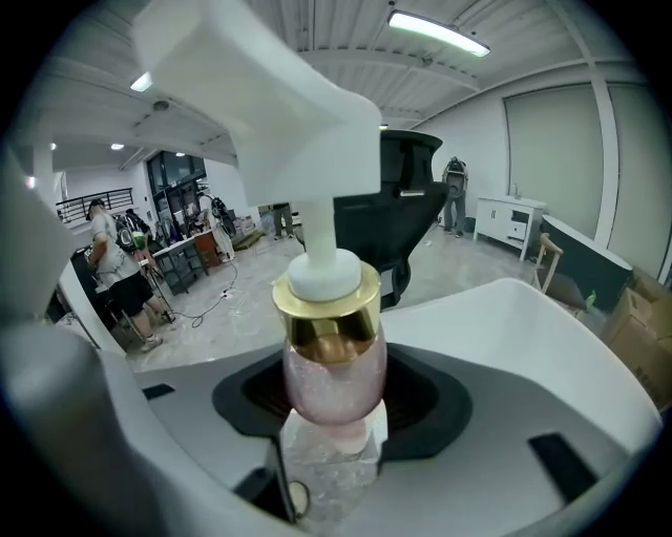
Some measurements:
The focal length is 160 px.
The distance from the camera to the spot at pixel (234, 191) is 4.56 m.
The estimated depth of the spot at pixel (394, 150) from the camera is 0.35 m.
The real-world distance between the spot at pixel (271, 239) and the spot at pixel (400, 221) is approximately 4.22 m.
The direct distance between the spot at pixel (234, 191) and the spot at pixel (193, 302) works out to 4.49 m.
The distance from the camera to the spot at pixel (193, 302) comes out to 1.74 m.
